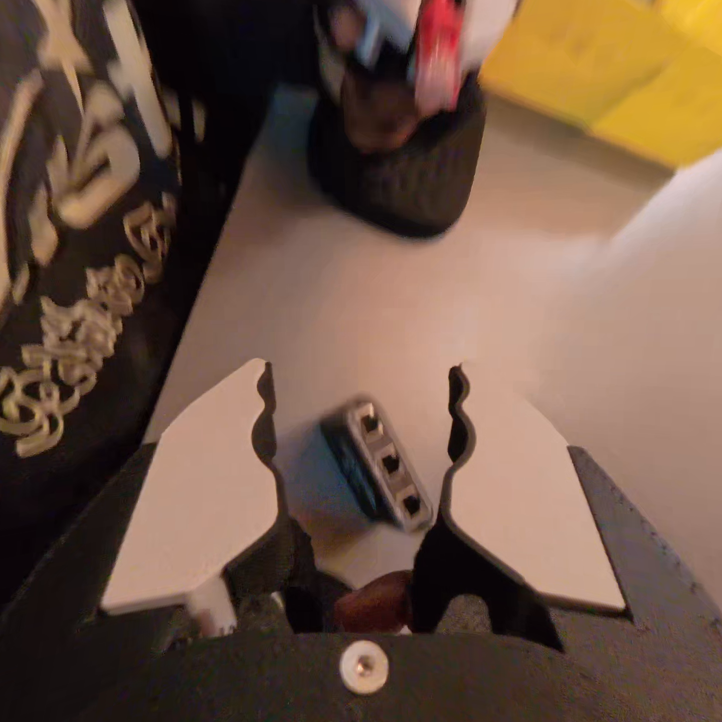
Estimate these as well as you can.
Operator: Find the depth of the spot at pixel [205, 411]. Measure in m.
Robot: Approx. 0.099 meters.
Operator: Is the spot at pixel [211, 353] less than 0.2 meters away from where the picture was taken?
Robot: No.
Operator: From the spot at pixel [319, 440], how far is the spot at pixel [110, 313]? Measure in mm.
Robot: Approx. 136 millimeters.
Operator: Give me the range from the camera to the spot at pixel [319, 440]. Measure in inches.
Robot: Approx. 9.6 inches.
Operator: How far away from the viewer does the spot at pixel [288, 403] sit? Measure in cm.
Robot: Approx. 24.3 centimeters.
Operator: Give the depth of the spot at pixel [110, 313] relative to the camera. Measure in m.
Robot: Approx. 0.225 meters.
